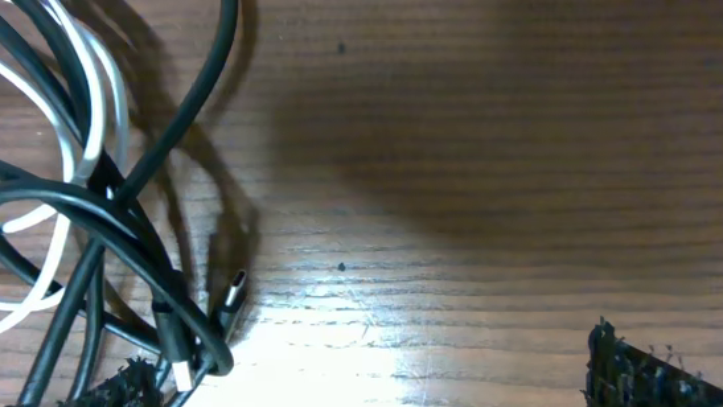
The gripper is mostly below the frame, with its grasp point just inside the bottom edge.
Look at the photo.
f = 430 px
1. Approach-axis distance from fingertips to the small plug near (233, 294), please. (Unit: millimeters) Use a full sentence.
The approach-axis offset between the TCP and the small plug near (233, 294) is 40 mm.
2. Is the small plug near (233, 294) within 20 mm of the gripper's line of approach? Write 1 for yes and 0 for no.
0
